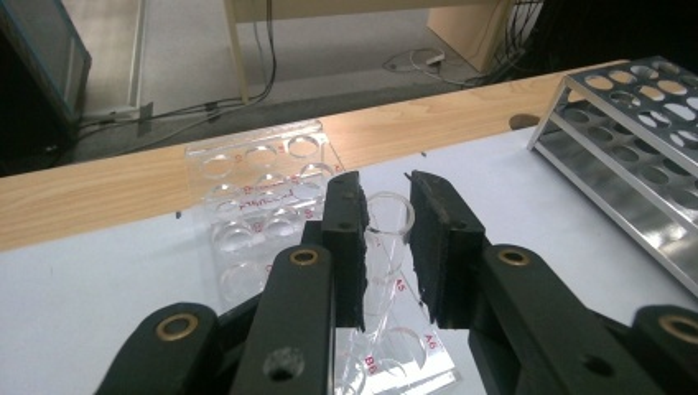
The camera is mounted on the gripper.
Estimate the distance from the camera to point (262, 48).
1. 448 centimeters
2. 716 centimeters
3. 280 centimeters
4. 175 centimeters
Answer: 4.
Estimate depth: point (157, 17).
1. 206 centimeters
2. 445 centimeters
Answer: 1.
Identify the one closer to the camera: point (493, 60) or point (588, 152).
1. point (588, 152)
2. point (493, 60)
Answer: 1.
How long would a straight line from point (93, 60) to point (262, 48) be?
1. 80 centimeters
2. 113 centimeters
Answer: 1.
For this image, is point (65, 259) less than 50 centimeters away from the camera?
1. No
2. Yes
Answer: 2.
the depth at point (93, 60)?
1. 327 centimeters
2. 169 centimeters
Answer: 2.
Please tell me the depth of point (28, 218) as seen from the camera.
1. 3 centimeters
2. 7 centimeters
3. 14 centimeters
4. 27 centimeters
Answer: 4.
